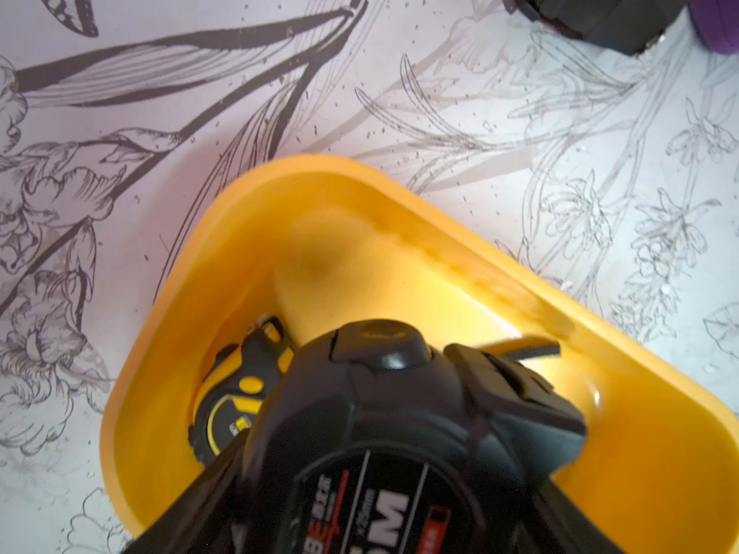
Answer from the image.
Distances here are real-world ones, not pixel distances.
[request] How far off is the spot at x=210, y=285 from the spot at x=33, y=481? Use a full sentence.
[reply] Measured in 3D, the distance from the spot at x=33, y=481 to the spot at x=210, y=285 is 0.183 metres.
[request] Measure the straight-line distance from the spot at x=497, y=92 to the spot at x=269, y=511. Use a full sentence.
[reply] The spot at x=269, y=511 lies at a distance from the spot at x=497, y=92 of about 0.195 metres.
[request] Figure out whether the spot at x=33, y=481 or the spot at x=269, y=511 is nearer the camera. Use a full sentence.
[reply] Comparing the spot at x=269, y=511 with the spot at x=33, y=481, the nearer to the camera is the spot at x=269, y=511.
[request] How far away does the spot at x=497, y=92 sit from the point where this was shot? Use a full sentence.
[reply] The camera is separated from the spot at x=497, y=92 by 0.167 metres.
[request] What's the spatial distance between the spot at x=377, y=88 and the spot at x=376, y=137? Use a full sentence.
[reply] A straight line from the spot at x=377, y=88 to the spot at x=376, y=137 would be 0.024 metres long.
